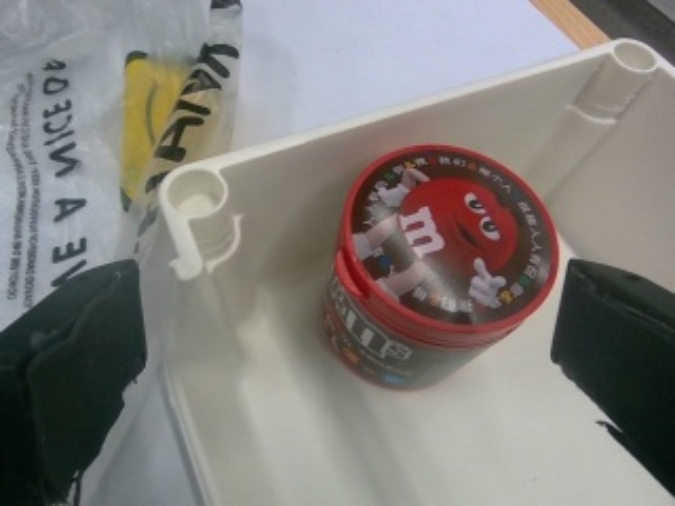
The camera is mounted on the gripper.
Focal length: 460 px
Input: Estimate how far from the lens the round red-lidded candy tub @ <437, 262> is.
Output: 13 cm
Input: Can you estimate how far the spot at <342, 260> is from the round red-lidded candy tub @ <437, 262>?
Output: 3 cm
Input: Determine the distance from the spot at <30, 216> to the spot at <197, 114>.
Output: 9 cm
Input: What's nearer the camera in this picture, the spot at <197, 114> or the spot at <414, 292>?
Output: the spot at <414, 292>
